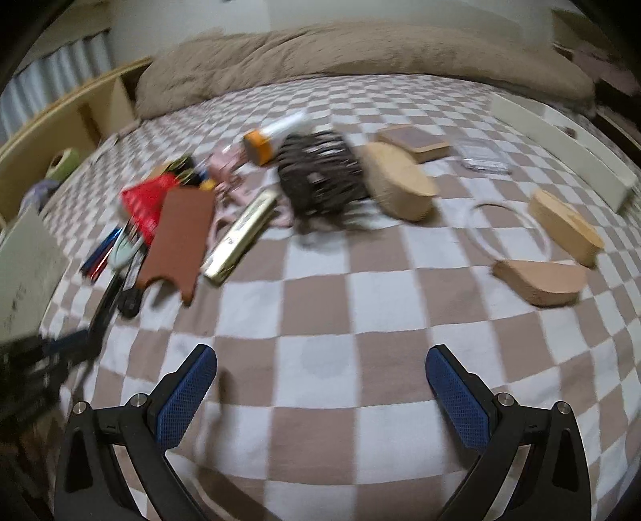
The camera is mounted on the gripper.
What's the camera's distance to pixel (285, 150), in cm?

16.3 centimeters

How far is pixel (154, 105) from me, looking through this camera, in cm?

59.0 centimeters

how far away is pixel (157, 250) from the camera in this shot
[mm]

153 millimeters

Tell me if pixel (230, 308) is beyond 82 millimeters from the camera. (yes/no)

yes

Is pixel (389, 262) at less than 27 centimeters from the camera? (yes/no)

yes

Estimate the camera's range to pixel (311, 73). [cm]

58.9 centimeters

